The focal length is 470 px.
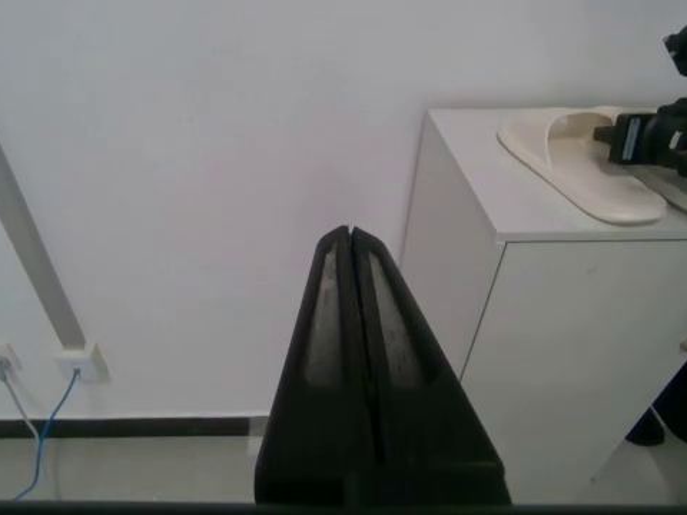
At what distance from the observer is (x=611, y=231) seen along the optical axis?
0.355m

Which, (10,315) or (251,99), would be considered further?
(10,315)

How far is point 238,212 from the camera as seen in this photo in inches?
24.43

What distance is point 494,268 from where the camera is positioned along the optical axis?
14.33 inches

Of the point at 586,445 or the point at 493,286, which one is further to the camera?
the point at 586,445

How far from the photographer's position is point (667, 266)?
15.02 inches

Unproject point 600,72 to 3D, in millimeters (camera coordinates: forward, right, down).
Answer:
(550, 288, -209)

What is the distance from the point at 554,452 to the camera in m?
0.577

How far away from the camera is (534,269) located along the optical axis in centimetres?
36.6

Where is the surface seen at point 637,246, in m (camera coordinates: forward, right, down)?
(0.365, 0.219, -0.008)

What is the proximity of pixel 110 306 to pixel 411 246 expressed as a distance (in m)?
0.468

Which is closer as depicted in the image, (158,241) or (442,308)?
(442,308)

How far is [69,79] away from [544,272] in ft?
1.683

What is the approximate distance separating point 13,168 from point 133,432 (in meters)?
0.595

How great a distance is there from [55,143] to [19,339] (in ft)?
1.299

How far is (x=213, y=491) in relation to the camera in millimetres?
867

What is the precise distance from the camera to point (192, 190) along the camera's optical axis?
593mm

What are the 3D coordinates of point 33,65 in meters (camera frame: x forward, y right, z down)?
(0.483, -0.332, -0.207)

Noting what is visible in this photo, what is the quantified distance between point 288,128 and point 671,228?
15.17 inches

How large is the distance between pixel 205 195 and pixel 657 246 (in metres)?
0.480

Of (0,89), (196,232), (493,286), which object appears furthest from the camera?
(196,232)

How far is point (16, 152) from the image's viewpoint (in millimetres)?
539

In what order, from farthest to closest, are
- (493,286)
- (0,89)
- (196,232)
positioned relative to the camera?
(196,232), (0,89), (493,286)
